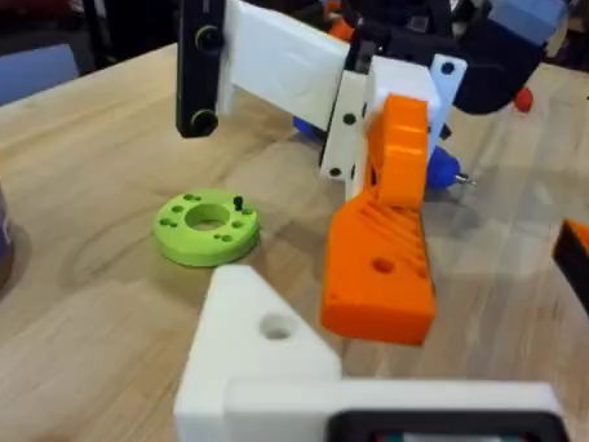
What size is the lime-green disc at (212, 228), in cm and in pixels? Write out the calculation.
True span ≈ 8.7 cm
Endpoints: (153, 228), (258, 228)
Span in pixels = 258 - 153 = 105 px
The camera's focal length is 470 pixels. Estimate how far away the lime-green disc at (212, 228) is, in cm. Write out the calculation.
Depth = focal length · true span / span in pixels = 470 · 8.7 / 105 = 38.9 cm
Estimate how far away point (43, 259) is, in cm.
38.0
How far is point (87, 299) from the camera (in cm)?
35.2
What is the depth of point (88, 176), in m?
0.47
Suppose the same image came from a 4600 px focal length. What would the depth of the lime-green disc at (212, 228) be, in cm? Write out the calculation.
Depth = focal length · true span / span in pixels = 4600 · 8.7 / 105 = 381.1 cm
